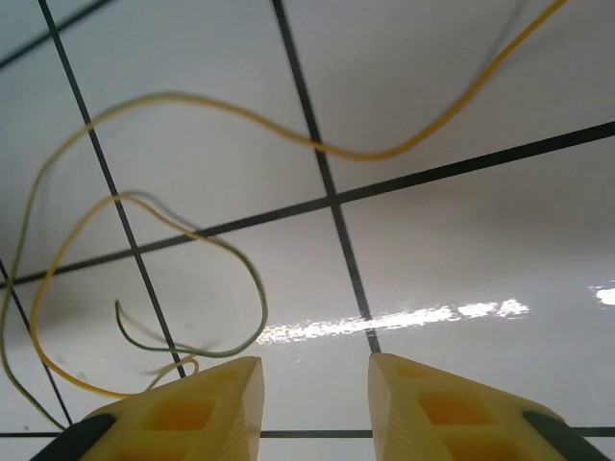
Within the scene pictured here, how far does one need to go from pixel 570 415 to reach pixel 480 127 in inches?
4.10

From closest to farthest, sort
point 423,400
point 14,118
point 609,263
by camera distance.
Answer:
point 423,400, point 609,263, point 14,118

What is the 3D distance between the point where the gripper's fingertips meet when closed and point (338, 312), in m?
0.058

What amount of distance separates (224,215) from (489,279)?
0.103m

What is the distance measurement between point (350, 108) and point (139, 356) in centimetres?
16.0

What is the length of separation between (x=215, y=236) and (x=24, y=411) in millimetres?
201

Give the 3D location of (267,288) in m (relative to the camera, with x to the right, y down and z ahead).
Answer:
(-0.016, 0.023, 0.158)

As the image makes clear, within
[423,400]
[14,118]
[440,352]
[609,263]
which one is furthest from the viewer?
[14,118]

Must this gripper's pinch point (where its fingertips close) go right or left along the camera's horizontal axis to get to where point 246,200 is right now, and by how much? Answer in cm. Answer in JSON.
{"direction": "left", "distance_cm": 2.6}

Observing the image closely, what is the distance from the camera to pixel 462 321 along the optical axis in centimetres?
13.5

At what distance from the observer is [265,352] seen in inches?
6.57

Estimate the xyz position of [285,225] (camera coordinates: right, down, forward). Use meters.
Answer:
(-0.008, -0.004, 0.148)

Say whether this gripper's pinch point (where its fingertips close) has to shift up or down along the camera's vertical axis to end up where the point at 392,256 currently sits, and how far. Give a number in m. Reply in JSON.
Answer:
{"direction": "up", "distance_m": 0.026}

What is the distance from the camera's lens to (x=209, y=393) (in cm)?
7.1

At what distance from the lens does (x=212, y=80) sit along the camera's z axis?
5.62 inches

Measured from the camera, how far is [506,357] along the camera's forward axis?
0.133 m

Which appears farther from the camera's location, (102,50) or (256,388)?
(102,50)

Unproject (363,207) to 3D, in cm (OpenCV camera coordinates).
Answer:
(2.0, -1.0, 13.6)

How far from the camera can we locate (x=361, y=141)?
13.1cm

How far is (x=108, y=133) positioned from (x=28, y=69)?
0.164 feet

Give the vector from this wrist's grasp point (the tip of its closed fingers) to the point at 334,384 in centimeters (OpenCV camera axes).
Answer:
(1.0, 2.9, 6.6)

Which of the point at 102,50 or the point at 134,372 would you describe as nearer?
the point at 102,50

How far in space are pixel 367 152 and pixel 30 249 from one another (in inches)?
7.35

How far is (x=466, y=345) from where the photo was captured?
13.7 centimetres

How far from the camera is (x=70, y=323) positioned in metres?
0.206

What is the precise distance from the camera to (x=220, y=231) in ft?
0.521
